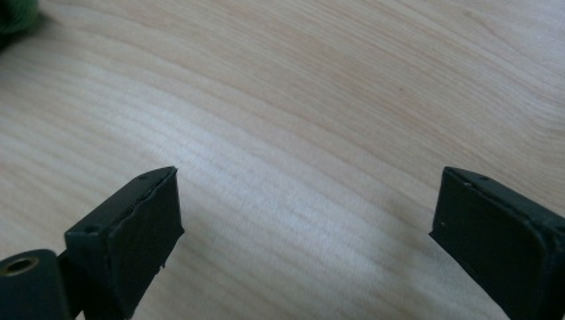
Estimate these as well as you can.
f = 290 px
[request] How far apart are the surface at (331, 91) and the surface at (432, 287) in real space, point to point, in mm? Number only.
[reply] 88
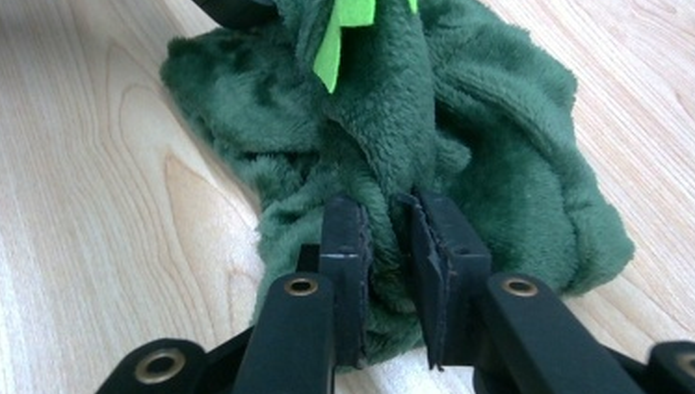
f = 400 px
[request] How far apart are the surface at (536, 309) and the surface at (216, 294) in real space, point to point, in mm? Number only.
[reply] 108
